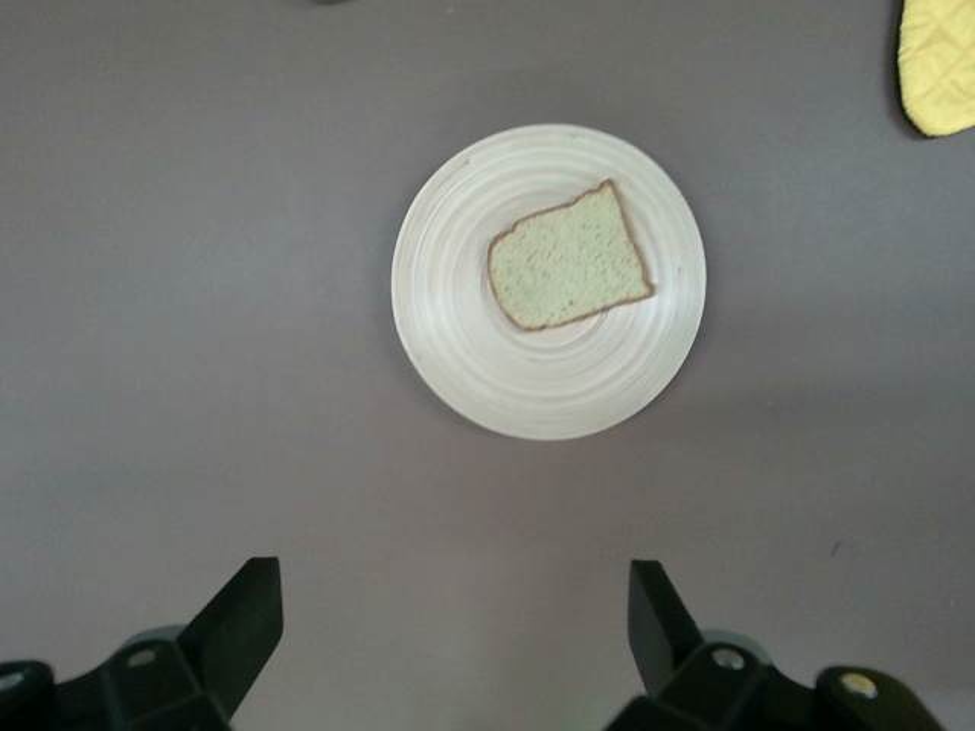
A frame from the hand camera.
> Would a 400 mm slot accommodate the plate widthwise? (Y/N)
Y
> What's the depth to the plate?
The scene depth at the plate is 604 mm.
